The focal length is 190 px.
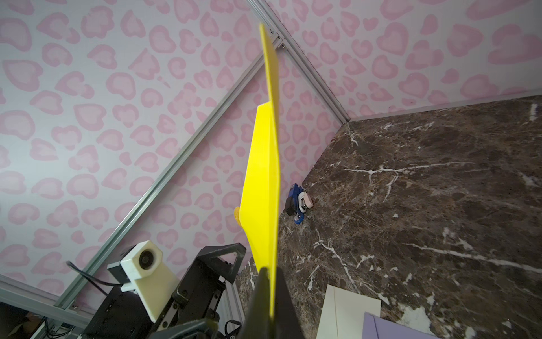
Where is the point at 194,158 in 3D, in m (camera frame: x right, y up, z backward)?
(-0.250, 0.037, -0.636)

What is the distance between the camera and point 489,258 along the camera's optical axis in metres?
0.264

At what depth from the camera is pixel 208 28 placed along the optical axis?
59.6 cm

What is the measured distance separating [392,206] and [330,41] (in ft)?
1.522

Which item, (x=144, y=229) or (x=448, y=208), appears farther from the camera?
(x=144, y=229)

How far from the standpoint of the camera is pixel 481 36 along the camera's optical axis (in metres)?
0.354

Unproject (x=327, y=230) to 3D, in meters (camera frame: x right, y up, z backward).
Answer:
(0.155, -0.150, -0.505)

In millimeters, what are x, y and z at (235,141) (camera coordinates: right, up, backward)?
(-121, 95, -676)

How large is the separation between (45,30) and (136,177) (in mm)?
393

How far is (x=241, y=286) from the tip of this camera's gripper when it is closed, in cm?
63.0

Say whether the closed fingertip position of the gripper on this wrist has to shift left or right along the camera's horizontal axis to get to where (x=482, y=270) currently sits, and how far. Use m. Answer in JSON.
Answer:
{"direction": "right", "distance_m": 0.296}

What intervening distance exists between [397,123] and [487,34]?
0.227m

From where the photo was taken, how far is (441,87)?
461mm

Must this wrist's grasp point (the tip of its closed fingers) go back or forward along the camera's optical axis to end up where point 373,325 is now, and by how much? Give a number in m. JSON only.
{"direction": "forward", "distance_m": 0.219}

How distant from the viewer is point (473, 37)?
0.361m

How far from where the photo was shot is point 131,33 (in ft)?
1.753

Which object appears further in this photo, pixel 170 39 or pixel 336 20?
pixel 170 39

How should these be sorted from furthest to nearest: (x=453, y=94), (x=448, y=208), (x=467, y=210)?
(x=453, y=94) > (x=448, y=208) > (x=467, y=210)

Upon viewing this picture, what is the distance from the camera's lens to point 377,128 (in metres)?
0.595

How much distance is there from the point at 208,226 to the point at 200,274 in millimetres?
438

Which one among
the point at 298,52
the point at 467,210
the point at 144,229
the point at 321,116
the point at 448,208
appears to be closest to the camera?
the point at 467,210

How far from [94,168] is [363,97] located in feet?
2.829

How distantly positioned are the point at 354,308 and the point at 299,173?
476 millimetres

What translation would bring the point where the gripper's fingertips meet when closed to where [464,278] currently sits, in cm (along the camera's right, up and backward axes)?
(27.9, -9.4, -17.6)

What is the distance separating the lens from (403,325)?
0.946 ft

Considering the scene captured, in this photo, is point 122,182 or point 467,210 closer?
point 467,210

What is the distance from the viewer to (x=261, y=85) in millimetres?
671
